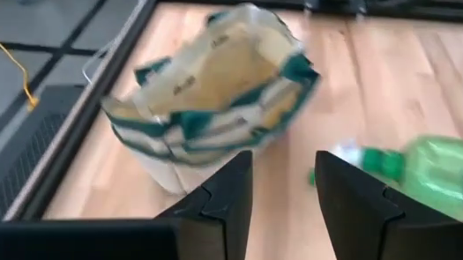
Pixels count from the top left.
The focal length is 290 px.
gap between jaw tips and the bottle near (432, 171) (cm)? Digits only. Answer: 26.0
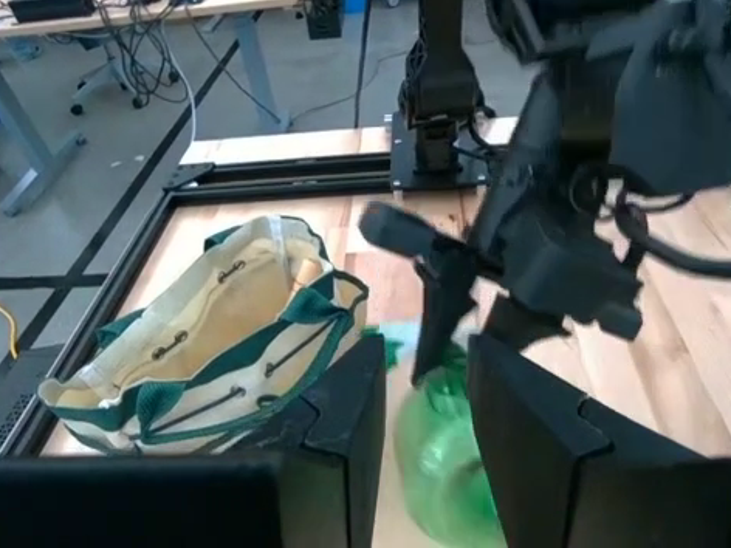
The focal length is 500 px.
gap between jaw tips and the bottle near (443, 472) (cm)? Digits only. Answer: 20.4
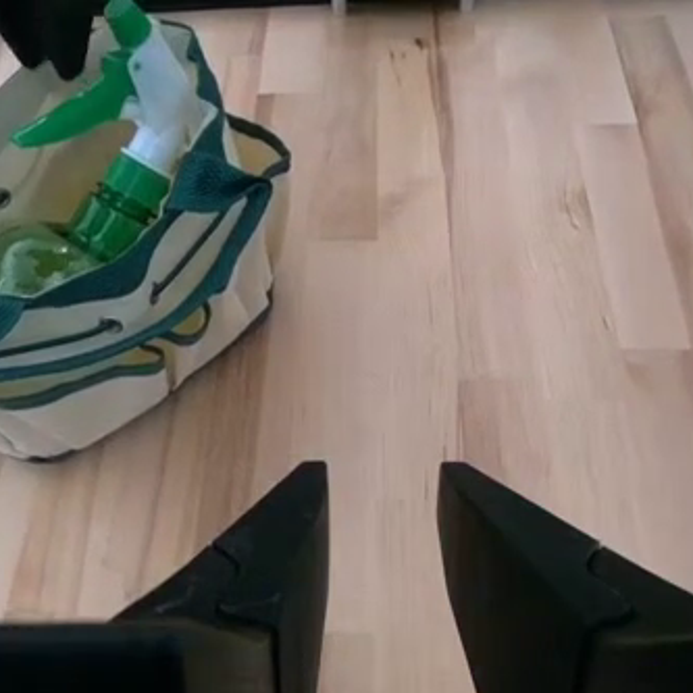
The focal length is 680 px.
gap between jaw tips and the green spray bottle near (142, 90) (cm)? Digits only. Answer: 24.0
